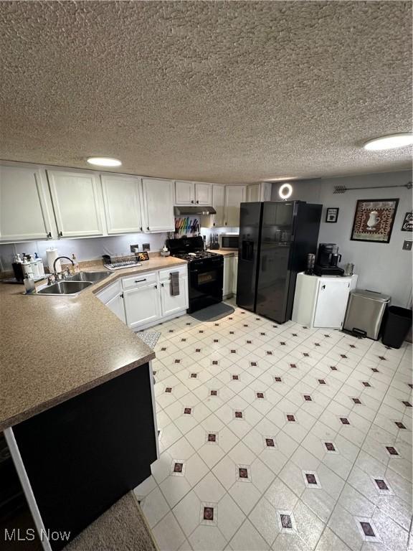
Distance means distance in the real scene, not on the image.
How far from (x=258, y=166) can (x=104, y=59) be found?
202 cm

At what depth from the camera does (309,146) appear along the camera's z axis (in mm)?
1704

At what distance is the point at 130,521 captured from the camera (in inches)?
48.1

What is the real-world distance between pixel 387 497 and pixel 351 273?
2478mm

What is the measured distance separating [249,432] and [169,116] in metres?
2.26

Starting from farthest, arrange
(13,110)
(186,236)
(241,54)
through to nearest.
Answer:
(186,236) → (13,110) → (241,54)

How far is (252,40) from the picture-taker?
0.63m

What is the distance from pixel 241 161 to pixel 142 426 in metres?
2.38

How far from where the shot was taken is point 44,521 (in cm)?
103

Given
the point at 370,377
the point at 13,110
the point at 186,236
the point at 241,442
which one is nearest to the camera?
the point at 13,110

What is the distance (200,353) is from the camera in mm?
2711

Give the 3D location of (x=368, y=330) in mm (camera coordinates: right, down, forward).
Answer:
(2244, 758, 2998)

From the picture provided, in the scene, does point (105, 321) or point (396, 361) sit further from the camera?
point (396, 361)

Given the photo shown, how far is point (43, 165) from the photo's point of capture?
229cm

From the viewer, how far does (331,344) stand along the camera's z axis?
9.61 ft

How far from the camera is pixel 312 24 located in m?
0.57

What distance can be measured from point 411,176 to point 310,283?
174 cm

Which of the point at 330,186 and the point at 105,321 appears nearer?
the point at 105,321

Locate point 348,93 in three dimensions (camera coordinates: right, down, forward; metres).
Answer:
(0.60, -0.77, 0.92)

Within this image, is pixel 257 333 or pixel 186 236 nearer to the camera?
pixel 257 333

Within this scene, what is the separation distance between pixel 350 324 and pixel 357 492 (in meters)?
2.21

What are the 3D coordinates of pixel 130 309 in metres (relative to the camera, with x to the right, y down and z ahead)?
(-1.03, 0.46, 2.96)

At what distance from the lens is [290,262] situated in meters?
3.13
